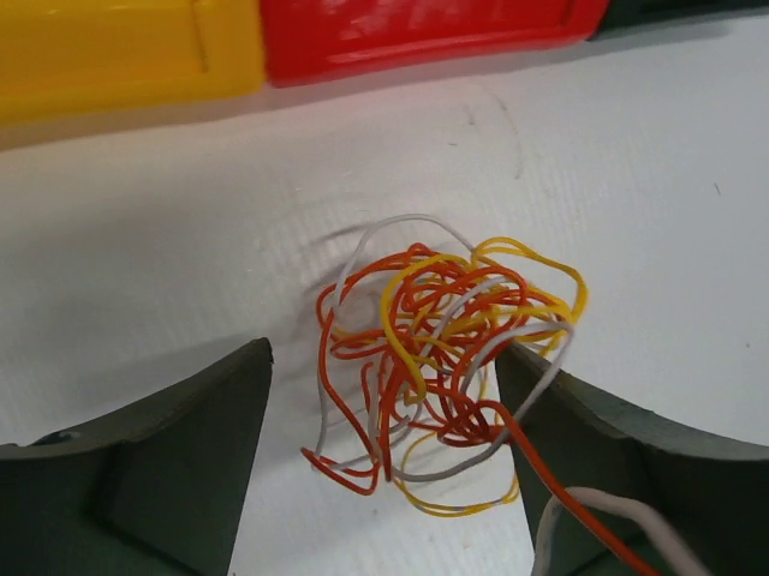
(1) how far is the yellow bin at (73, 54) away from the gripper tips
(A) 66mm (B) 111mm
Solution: B
